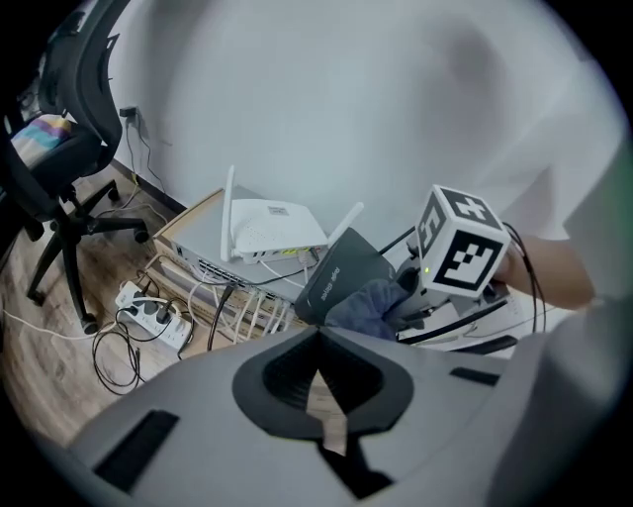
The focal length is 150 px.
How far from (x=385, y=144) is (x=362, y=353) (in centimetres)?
34.4

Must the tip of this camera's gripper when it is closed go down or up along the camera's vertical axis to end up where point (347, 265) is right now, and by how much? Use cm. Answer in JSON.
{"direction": "up", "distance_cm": 3.0}

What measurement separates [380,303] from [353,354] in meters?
0.15

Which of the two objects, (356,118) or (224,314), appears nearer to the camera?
(356,118)

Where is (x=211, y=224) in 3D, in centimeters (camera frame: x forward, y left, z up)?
(22.4, 18.2, 5.0)

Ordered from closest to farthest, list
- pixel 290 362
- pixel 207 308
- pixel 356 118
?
pixel 290 362
pixel 356 118
pixel 207 308

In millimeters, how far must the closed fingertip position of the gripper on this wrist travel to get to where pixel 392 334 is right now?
142

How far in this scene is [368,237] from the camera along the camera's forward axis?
0.40 meters

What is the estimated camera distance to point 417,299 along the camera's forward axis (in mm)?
156

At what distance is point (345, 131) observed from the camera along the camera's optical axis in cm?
24.8

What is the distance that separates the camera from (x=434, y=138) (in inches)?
8.00

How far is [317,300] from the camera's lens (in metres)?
0.19

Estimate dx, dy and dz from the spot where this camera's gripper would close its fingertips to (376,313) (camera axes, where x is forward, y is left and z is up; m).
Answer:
(0.085, -0.076, -0.032)

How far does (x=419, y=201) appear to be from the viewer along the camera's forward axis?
0.30 m

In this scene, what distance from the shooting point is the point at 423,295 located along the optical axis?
14.7cm

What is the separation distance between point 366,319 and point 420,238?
123 mm

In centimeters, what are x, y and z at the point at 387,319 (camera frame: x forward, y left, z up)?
(19.7, -10.3, -9.7)

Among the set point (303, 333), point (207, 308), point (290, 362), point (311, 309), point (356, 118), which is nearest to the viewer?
point (290, 362)

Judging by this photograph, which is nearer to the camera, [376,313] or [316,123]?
[376,313]

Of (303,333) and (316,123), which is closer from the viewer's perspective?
(303,333)

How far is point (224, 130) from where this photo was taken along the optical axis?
0.916 ft

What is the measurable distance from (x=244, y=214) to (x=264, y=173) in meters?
0.20

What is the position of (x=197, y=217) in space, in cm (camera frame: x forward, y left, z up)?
(21.7, 20.9, 6.3)

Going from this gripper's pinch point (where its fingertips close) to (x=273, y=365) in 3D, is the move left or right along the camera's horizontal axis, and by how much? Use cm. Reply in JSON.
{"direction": "left", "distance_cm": 2.8}

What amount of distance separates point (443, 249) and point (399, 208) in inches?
10.94

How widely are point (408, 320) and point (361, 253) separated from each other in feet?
0.57

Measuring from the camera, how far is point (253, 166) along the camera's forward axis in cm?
34.9
